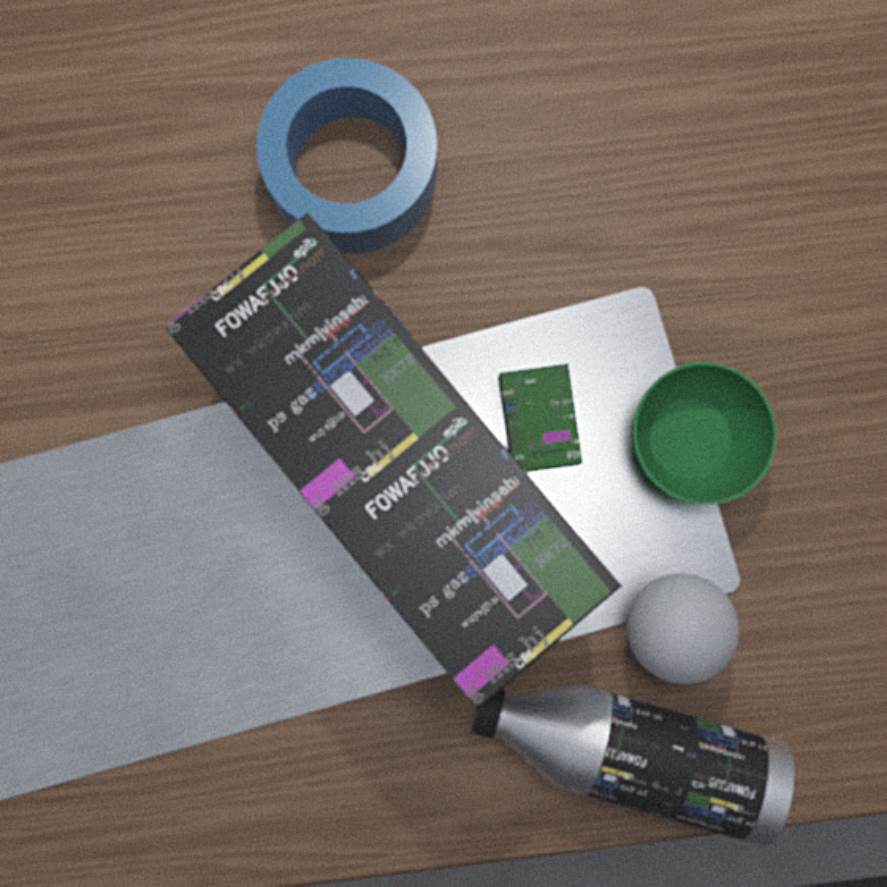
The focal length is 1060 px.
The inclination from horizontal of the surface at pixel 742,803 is 12°.
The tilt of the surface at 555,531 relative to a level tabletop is 0°.
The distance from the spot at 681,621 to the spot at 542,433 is 6 in.
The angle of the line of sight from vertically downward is 5°.
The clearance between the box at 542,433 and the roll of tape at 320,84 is 4 in.
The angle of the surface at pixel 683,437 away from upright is 90°.
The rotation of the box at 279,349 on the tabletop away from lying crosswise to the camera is 50°.
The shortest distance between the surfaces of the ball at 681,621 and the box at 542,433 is 3 in.
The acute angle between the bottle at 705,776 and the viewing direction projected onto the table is 74°.
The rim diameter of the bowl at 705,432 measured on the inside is 3 in.
